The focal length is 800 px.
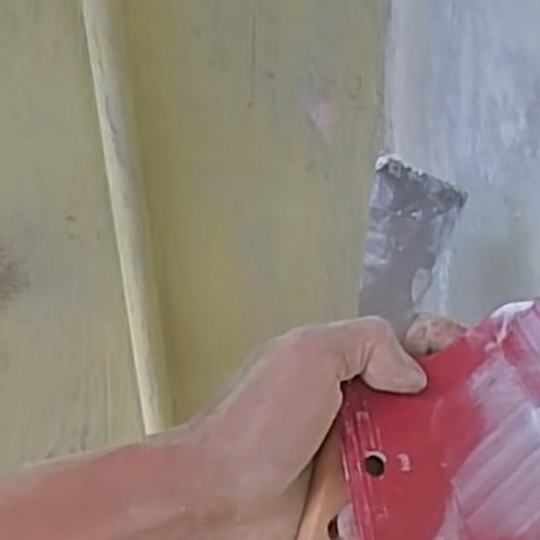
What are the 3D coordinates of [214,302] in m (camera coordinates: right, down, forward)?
(-0.032, 0.018, 0.467)

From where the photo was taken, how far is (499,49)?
0.36 m

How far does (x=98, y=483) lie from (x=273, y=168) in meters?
0.21

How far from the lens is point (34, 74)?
35.7 centimetres

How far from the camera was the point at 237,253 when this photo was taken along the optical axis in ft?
1.52

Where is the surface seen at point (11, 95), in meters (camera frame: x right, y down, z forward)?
(-0.115, -0.078, 0.358)

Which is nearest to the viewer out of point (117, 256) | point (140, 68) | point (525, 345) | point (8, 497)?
point (8, 497)

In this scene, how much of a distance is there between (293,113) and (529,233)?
0.14 meters

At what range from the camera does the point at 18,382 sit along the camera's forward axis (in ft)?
1.44

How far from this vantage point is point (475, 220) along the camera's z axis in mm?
426

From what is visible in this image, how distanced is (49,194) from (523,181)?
230 mm

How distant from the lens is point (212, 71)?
1.290ft

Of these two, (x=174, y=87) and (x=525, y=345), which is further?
(x=174, y=87)

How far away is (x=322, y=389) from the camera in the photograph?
0.29m

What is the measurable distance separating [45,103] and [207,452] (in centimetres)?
17.8

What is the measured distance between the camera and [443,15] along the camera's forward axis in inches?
15.38

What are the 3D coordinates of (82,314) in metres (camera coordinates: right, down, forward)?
(-0.099, 0.023, 0.434)

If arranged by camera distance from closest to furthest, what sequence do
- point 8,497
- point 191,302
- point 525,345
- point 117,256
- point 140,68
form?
point 8,497, point 525,345, point 140,68, point 117,256, point 191,302

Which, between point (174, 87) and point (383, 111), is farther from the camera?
point (383, 111)

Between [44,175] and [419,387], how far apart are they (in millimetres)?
202

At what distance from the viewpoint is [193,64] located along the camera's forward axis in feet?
1.27

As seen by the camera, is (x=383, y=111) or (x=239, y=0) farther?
(x=383, y=111)

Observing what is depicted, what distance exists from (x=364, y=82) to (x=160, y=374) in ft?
0.67
